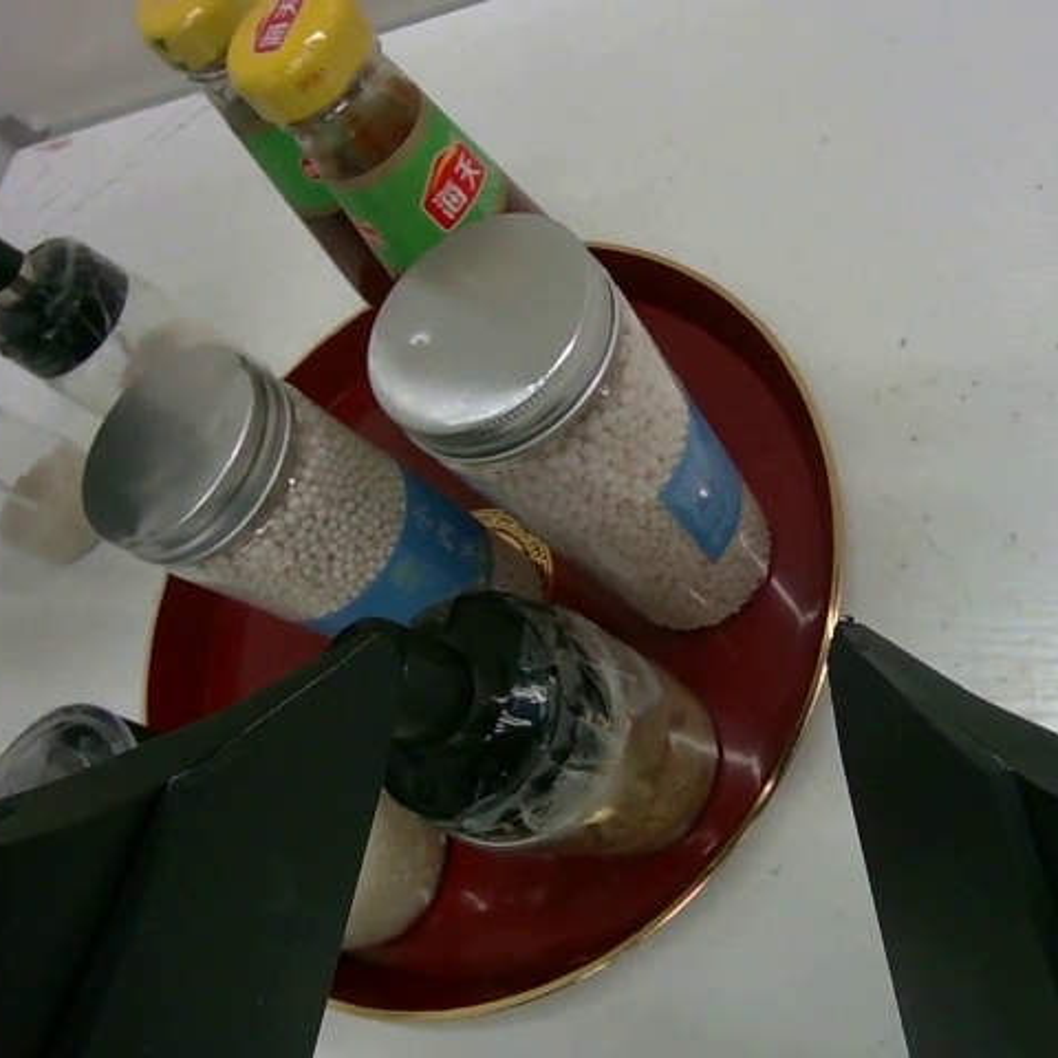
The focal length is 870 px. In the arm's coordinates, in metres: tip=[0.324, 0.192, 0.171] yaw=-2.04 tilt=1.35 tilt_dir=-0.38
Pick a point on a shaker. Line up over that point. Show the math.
Shaker: at (538, 715)
Spot straight below the gripper: (813, 791)
Gap right in the image ≈ -0.036 m
Gap up in the image ≈ 0.002 m
Image right, in the arm's axes = (cos(yaw), sin(yaw)) = (cos(-2.04), sin(-2.04)) = (-0.452, -0.892)
Image up, in the arm's axes = (-sin(yaw), cos(yaw)) = (0.892, -0.452)
Move = gap right × image right + gap up × image up = -0.036 × (-0.452, -0.892) + 0.002 × (0.892, -0.452) = (0.018, 0.031) m
New position = tip + move = (0.324, 0.192) + (0.018, 0.031) = (0.342, 0.223) m
Distance to move = √(0.018² + 0.031²) = 0.036 m
Lined up before moving (within 0.02 m)? 0.036 ≥ 0.02, so no
